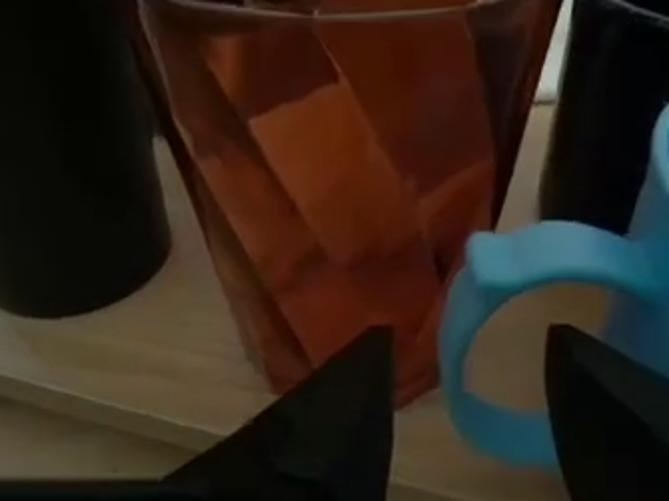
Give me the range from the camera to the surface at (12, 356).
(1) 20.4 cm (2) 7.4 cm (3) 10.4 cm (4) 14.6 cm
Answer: 1
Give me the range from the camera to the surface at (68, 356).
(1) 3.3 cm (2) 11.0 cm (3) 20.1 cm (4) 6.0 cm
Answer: 3
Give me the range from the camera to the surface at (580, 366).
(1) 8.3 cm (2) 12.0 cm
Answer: 1
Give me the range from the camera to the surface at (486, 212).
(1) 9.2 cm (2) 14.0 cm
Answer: 2
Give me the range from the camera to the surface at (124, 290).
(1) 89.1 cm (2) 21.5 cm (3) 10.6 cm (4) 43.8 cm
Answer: 2
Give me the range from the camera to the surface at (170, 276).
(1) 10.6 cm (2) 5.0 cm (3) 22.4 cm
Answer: 3
